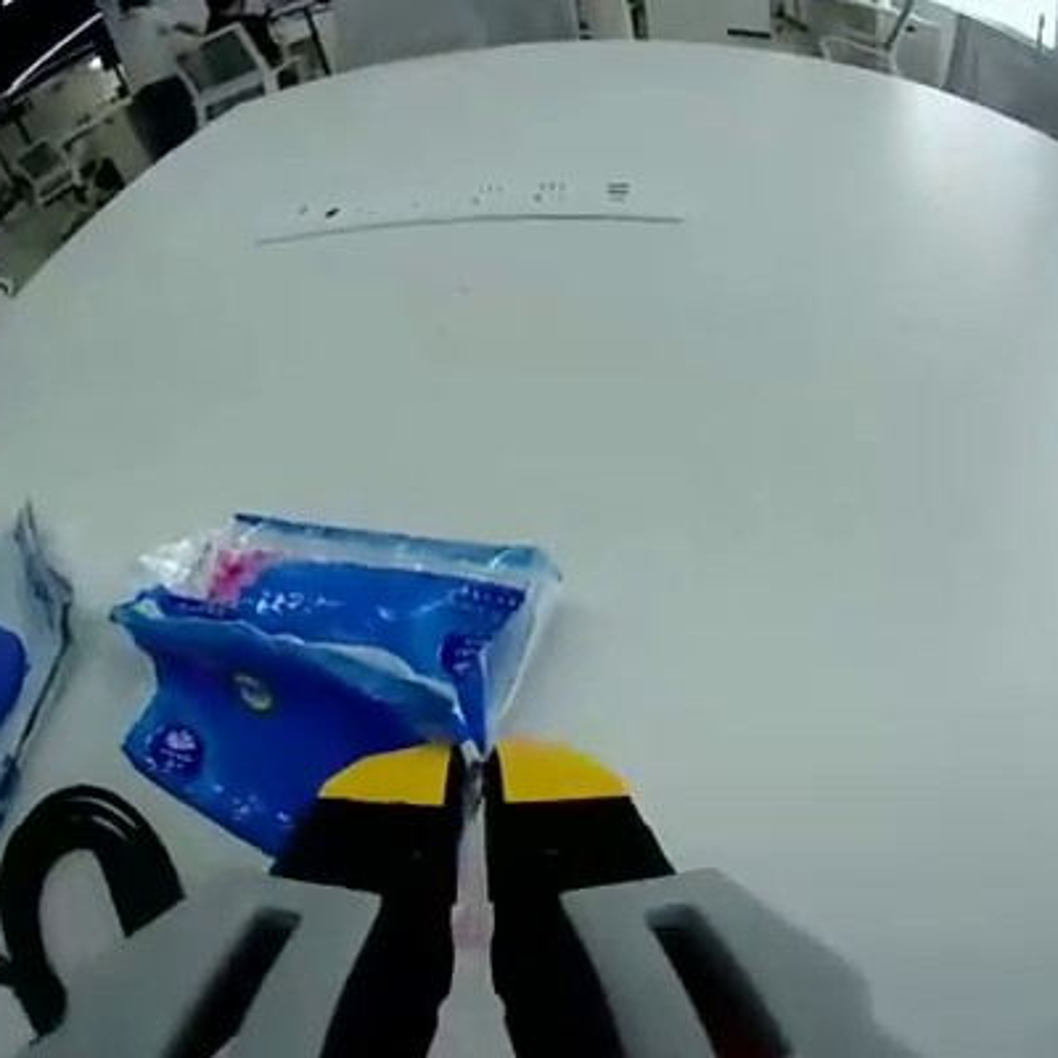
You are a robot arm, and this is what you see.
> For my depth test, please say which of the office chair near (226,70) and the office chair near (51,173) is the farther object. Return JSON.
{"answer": "office chair near (51,173)"}
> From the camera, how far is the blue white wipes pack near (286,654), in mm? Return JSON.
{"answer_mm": 144}
